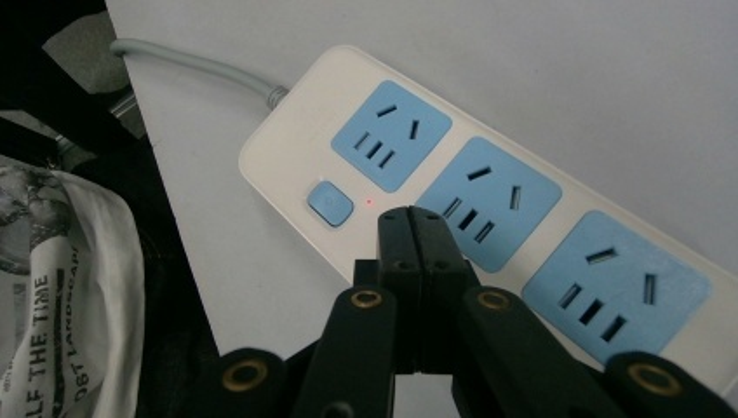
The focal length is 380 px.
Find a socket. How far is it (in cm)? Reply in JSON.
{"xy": [488, 204], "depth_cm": 11.8}
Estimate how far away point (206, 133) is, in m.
0.207
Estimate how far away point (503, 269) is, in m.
0.112
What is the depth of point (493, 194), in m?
0.119
